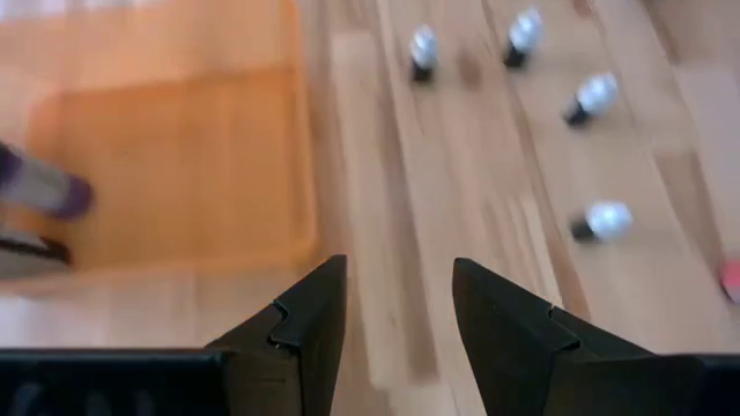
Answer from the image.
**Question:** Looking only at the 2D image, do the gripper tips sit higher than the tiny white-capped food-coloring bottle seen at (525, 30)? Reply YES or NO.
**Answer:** NO

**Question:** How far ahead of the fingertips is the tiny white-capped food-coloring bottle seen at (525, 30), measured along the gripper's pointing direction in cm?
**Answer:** 19.8 cm

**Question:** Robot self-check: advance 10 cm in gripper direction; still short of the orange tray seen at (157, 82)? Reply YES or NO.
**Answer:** YES

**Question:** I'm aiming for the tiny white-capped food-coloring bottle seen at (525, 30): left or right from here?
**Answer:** right

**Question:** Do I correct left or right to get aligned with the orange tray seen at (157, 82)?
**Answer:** left

